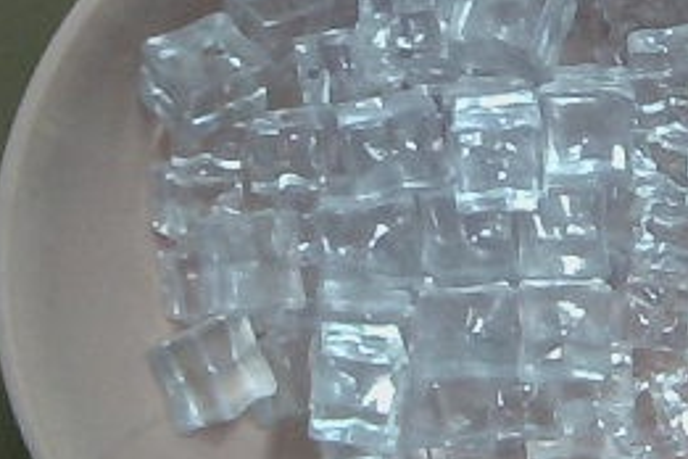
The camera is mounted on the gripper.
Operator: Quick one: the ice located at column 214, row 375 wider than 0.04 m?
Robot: no
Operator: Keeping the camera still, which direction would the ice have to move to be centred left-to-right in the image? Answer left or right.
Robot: right
